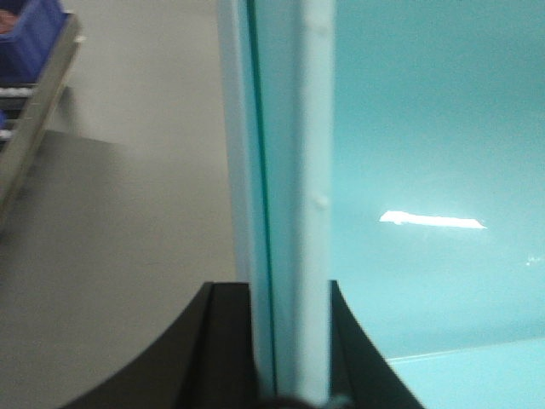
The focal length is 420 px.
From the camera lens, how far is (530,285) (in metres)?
0.215

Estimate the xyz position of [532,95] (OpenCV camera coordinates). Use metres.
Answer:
(0.118, -0.039, 0.186)

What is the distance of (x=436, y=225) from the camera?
0.647ft

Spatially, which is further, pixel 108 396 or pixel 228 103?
pixel 228 103

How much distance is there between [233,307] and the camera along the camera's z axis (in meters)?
0.098

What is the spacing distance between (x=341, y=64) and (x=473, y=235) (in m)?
0.107

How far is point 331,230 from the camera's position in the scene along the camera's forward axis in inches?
7.78

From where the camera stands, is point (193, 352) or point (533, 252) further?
point (533, 252)

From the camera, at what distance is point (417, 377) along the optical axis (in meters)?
0.224

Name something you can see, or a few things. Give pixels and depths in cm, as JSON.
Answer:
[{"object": "bin", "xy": [425, 129], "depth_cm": 17.9}]

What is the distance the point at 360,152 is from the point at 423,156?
0.028 meters

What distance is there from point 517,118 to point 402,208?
2.49 inches

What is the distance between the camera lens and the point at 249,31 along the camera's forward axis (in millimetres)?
94

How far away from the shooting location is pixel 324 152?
0.066m

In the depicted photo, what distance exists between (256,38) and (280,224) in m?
0.041

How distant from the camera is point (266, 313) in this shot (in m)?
0.089

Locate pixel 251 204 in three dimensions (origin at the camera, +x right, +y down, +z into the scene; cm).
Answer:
(-0.3, 0.4, 9.9)

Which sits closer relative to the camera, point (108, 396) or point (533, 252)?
point (108, 396)
